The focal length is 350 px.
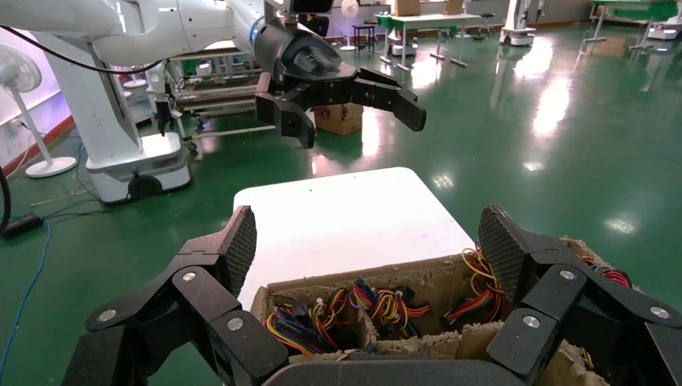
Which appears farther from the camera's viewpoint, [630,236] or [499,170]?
[499,170]

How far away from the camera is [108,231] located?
2064mm

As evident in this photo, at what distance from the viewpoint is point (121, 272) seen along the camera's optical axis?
1.784 m

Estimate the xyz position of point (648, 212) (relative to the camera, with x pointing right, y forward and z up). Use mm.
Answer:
(1752, 1993, -91)

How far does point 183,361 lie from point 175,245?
76.4 centimetres

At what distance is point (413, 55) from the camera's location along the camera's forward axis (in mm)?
5217

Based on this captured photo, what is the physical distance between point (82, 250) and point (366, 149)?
6.420 feet

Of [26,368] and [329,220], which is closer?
[329,220]

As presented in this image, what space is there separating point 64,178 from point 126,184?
82.4cm

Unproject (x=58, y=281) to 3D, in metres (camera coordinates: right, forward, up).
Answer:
(-1.430, 1.742, -0.427)

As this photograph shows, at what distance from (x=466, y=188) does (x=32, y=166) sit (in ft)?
10.861

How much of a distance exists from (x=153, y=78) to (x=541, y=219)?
2667 mm

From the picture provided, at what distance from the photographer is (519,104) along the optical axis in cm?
343.7

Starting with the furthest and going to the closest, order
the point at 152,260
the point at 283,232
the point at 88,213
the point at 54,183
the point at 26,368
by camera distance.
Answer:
the point at 54,183
the point at 88,213
the point at 152,260
the point at 26,368
the point at 283,232

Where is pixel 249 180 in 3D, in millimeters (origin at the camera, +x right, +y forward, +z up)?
(-662, 2482, 115)

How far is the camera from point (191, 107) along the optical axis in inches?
113.39

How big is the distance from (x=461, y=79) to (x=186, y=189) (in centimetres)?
330.6

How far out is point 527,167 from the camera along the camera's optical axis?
2.461 m

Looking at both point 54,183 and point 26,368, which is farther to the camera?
point 54,183

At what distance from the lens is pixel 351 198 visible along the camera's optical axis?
0.995m

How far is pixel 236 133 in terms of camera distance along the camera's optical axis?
312.5 cm

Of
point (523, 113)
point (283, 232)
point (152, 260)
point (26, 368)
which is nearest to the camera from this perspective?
point (283, 232)

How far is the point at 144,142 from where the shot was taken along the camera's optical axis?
7.748 feet
